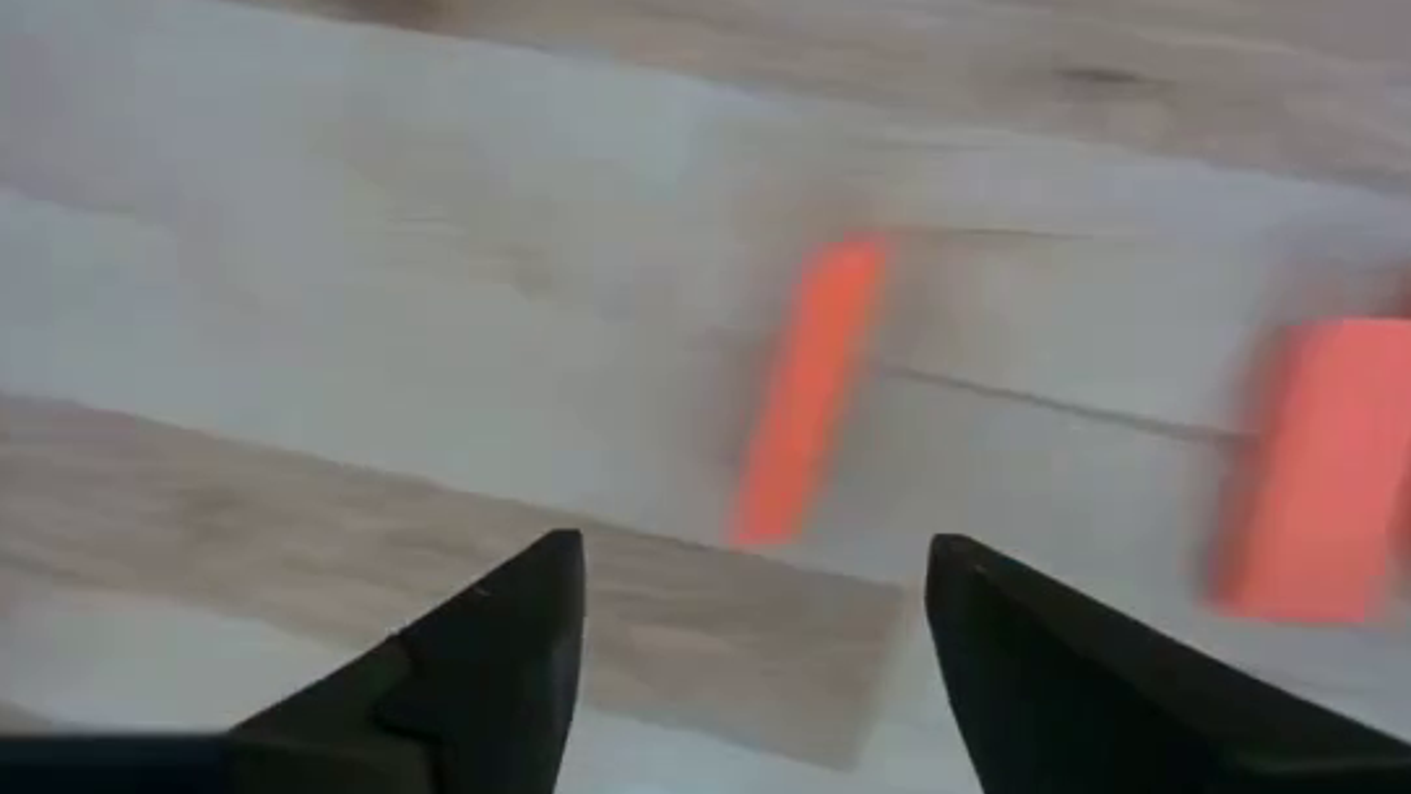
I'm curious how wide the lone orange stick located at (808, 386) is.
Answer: 1.5 centimeters.
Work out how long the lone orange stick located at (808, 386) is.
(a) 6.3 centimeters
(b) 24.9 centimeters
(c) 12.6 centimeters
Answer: (a) 6.3 centimeters
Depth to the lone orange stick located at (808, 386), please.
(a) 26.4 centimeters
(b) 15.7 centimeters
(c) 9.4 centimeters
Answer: (b) 15.7 centimeters
